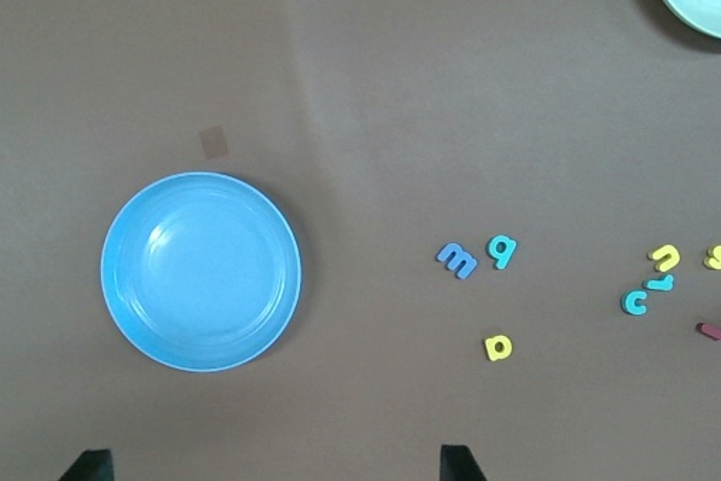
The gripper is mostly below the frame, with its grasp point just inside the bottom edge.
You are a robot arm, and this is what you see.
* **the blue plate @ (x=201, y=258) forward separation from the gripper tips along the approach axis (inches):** 15.8
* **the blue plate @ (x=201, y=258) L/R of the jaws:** left
